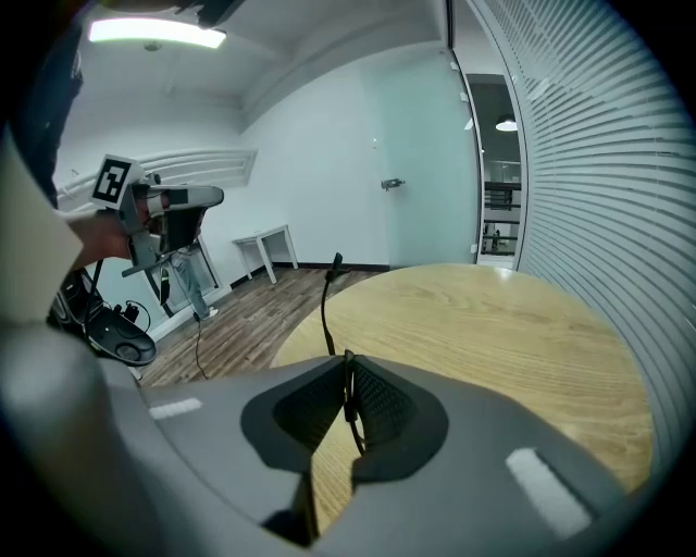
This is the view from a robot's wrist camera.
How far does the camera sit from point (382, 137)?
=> roughly 1.25 m
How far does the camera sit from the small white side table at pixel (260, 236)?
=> roughly 1.99 m
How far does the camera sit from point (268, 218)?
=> roughly 2.47 m
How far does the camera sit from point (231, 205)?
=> roughly 2.22 m
